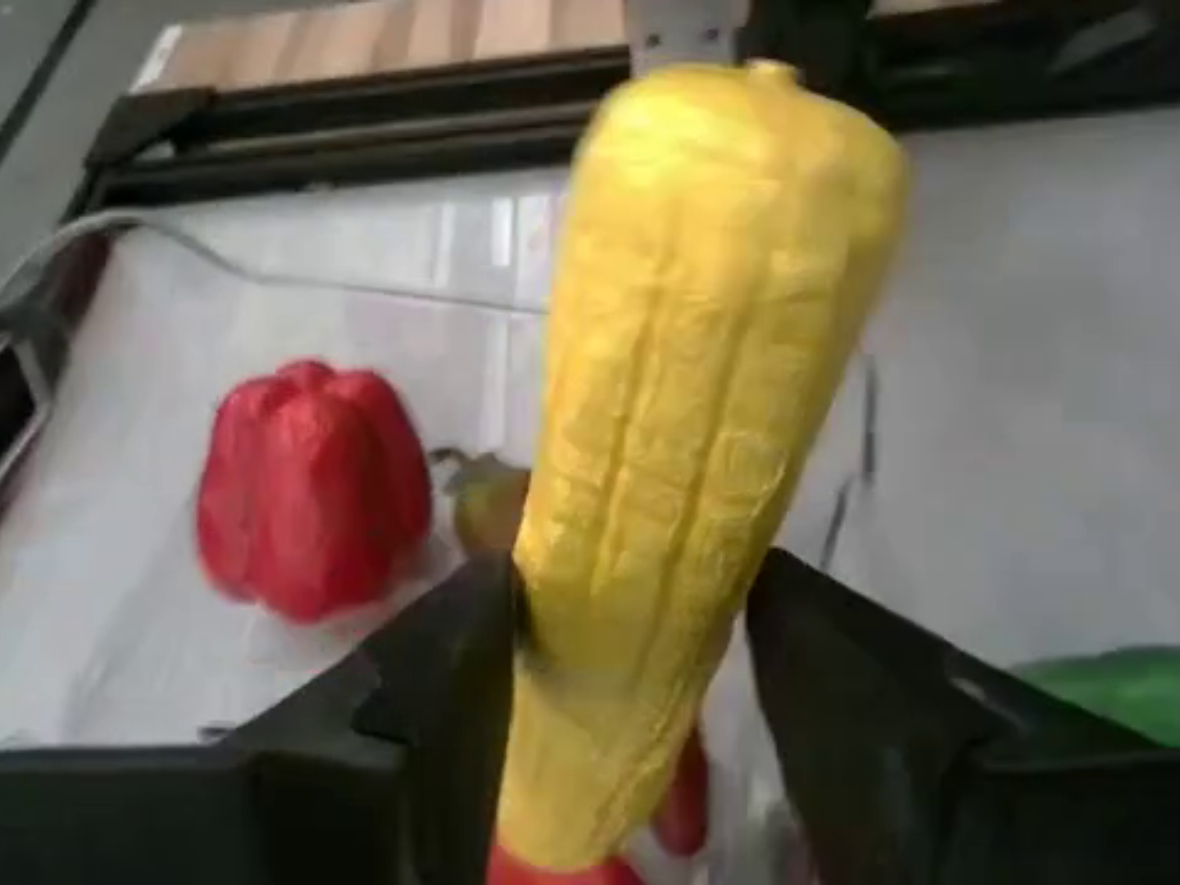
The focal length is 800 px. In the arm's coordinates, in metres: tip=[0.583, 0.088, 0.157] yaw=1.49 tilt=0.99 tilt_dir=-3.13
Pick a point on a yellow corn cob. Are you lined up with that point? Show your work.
Yellow corn cob: pixel (687, 392)
Going straight down, the gripper lands at: (631, 588)
Error right in the image ≈ 0.009 m
Error up in the image ≈ 0.005 m
Image right, in the arm's axes = (cos(yaw), sin(yaw)) = (cos(1.49), sin(1.49)) = (0.081, 0.997)
Image up, in the arm's axes = (-sin(yaw), cos(yaw)) = (-0.997, 0.081)
Move = error right × image right + error up × image up = 0.009 × (0.081, 0.997) + 0.005 × (-0.997, 0.081) = (-0.004, 0.009) m
Goal = tip + move = (0.583, 0.088) + (-0.004, 0.009) = (0.579, 0.097) m
Distance to move = √((-0.004)² + 0.009²) = 0.010 m
Lined up (within 0.02 m)? 0.010 < 0.02, so yes
